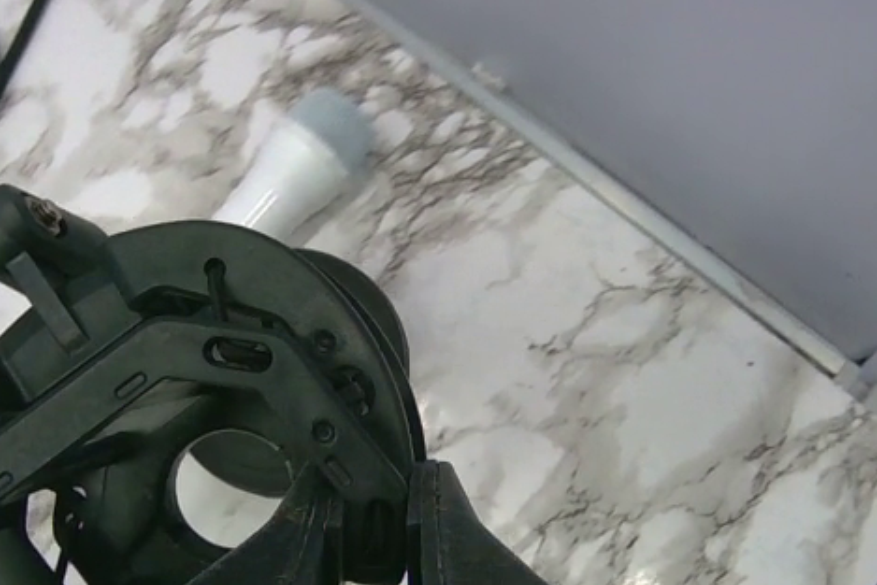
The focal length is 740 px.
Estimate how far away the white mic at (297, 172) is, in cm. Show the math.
Real size ≈ 4.2 cm
Endpoints: (263, 142), (329, 201)
Apparent size = √((329 − 263)² + (201 − 142)²) = 89 px
Distance = focal length × real size ÷ apparent size = 740 × 4.2 ÷ 89 = 34.9 cm
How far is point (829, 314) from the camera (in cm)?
39.9
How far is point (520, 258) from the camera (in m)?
0.389
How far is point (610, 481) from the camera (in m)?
0.362
